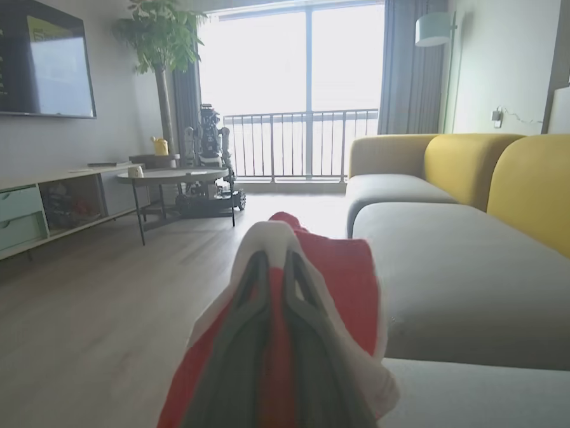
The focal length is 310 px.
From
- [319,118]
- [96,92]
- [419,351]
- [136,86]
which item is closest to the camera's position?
[419,351]

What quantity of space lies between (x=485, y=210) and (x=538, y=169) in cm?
42.8

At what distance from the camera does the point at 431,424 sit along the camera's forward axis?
34.4cm

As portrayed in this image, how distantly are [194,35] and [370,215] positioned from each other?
88.93 inches

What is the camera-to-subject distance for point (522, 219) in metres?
1.118

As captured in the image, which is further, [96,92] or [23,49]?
[96,92]

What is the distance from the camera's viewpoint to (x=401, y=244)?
0.933 meters

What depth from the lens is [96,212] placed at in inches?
77.14

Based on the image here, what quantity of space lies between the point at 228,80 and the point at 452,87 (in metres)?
2.080

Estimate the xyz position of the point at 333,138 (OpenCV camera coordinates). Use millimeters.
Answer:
(482, -768, 3180)

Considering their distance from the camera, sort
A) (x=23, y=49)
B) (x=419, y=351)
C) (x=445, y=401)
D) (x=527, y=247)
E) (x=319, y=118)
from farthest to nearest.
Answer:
(x=319, y=118) > (x=23, y=49) > (x=527, y=247) > (x=419, y=351) > (x=445, y=401)

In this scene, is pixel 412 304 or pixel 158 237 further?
pixel 158 237

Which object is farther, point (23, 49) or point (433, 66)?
point (433, 66)

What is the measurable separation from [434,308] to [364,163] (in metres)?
1.916

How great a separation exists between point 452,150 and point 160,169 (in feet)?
6.434

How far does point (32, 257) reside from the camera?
172.5 cm

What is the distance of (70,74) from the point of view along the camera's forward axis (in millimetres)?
1862

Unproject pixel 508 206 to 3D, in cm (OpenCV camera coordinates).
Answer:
(86.0, -3.0, 121.5)

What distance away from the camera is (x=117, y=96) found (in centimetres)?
236.8

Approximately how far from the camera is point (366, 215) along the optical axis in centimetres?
135.0

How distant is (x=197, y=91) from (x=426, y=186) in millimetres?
2370

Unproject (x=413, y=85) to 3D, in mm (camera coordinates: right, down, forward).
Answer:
(1151, -1155, 2798)

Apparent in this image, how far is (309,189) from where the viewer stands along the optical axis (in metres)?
3.223
